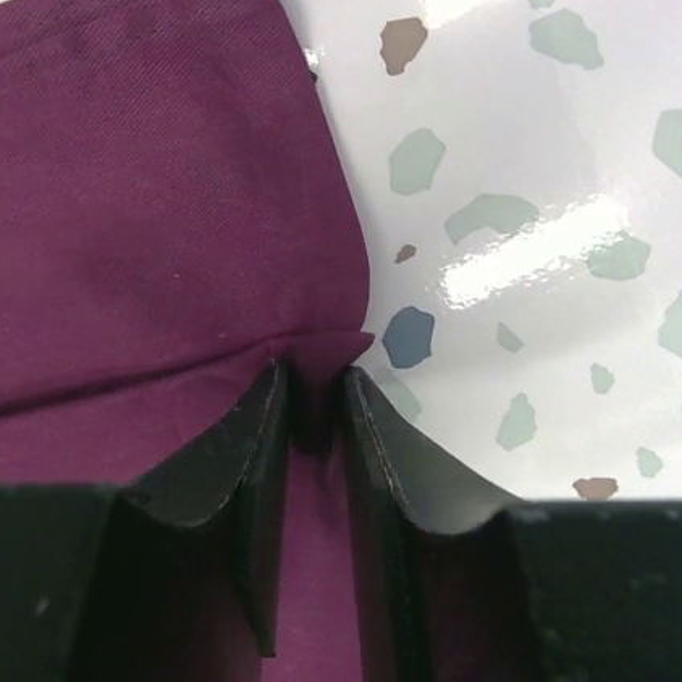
Prompt: Are the gripper fingertips closer than 5 inches to the cloth near 73,212? Reply YES or NO.
Response: YES

